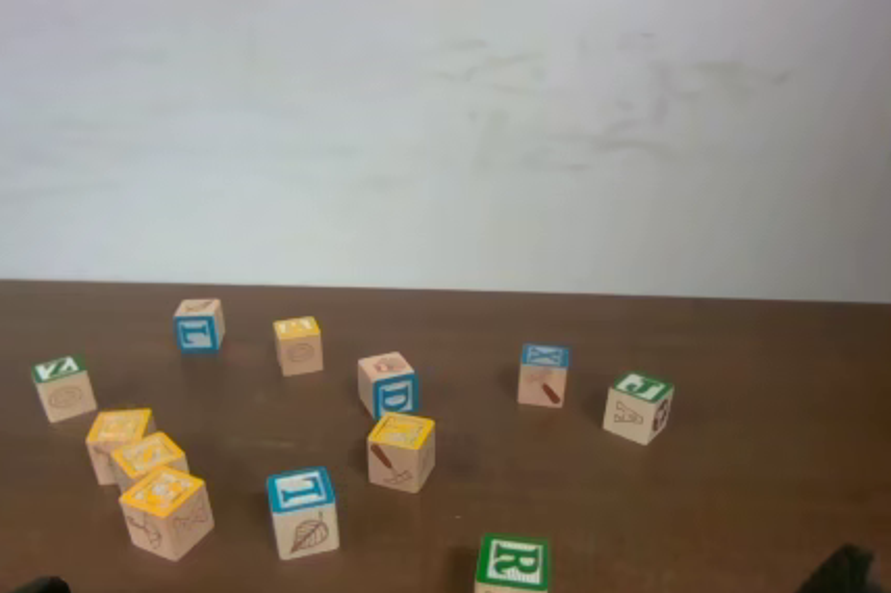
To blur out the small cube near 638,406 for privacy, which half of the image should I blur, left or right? right
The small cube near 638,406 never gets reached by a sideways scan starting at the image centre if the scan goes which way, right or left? left
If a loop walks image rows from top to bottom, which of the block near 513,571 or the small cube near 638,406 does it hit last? the block
